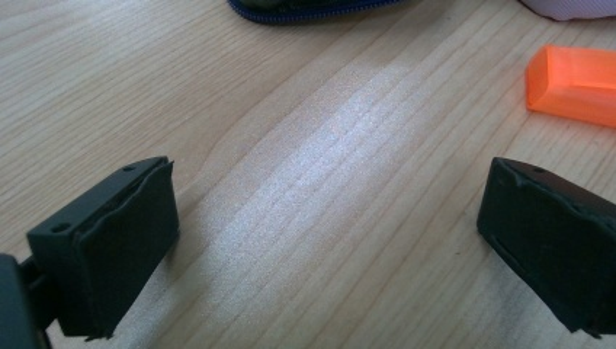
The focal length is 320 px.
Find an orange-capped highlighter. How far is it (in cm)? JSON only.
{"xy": [570, 73], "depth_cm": 10.4}
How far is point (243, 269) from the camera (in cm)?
9.2
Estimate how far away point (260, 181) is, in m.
0.10
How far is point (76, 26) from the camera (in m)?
0.13
